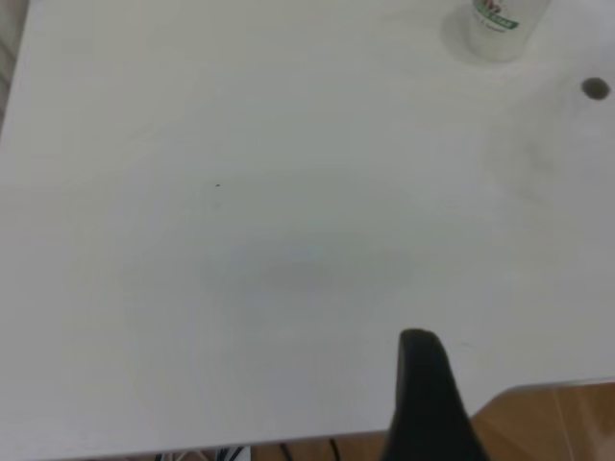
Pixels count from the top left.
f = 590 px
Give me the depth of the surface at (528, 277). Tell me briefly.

49.5 centimeters, roughly.

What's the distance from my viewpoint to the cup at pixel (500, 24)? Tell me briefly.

54.7 centimeters from the camera.

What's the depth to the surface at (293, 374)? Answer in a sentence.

It's 46.8 centimeters away.

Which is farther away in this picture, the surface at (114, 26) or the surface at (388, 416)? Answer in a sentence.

I think the surface at (114, 26).

